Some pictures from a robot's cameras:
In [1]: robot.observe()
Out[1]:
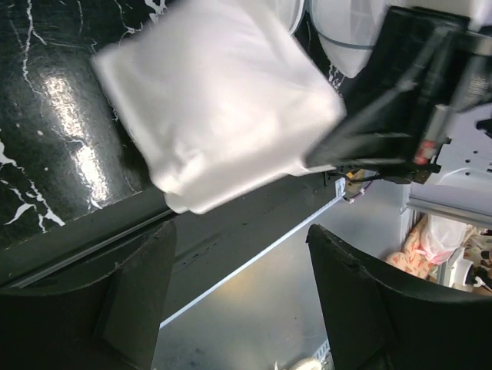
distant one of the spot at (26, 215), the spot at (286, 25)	The spot at (286, 25).
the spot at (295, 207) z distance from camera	48.9 cm.
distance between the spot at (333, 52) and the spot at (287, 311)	43.5 cm.
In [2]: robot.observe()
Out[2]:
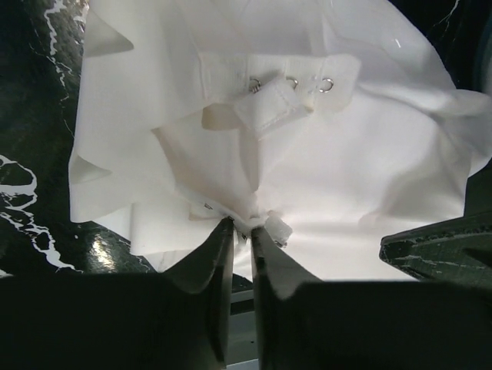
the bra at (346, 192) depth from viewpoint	13.3 cm.
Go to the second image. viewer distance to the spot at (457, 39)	13.0 cm.
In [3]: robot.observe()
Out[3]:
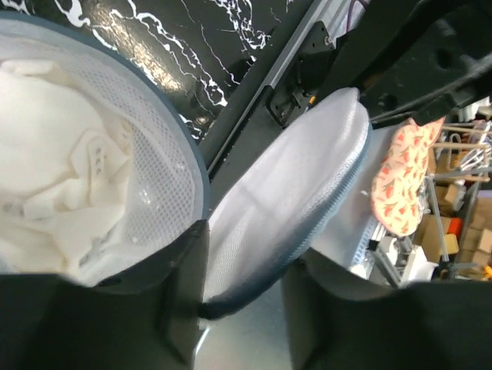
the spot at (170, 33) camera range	33.6 cm.
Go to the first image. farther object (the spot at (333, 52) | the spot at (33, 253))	The spot at (333, 52).
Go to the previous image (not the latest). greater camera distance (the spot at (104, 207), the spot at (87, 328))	The spot at (104, 207).
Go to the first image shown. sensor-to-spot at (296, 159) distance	23.8 cm.
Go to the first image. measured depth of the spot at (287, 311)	54.3 cm.
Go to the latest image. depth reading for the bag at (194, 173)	23.9 cm.
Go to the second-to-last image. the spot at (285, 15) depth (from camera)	9.8 cm.
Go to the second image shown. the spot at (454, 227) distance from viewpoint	10.9 cm.
